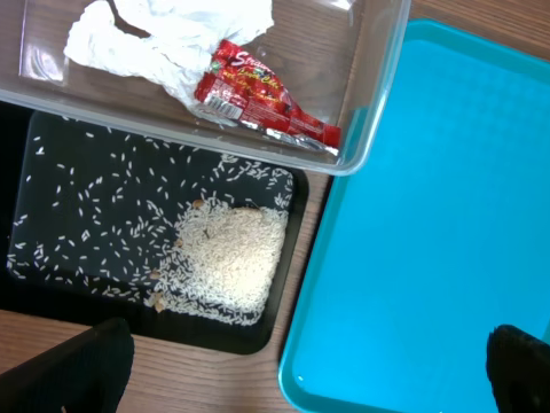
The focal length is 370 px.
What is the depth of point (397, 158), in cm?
37.2
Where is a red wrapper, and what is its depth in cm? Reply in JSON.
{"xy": [240, 90], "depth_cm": 32.4}
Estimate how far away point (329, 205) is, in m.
0.362
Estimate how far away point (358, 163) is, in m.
0.270
